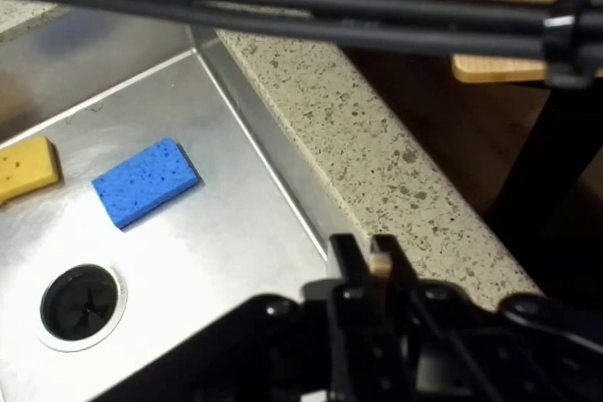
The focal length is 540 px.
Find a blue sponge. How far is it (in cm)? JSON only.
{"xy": [155, 174], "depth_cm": 65.0}
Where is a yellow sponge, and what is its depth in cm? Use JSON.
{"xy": [16, 169], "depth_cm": 67.6}
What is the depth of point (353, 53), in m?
1.58
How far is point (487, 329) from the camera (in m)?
0.11
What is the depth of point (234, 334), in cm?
11.2
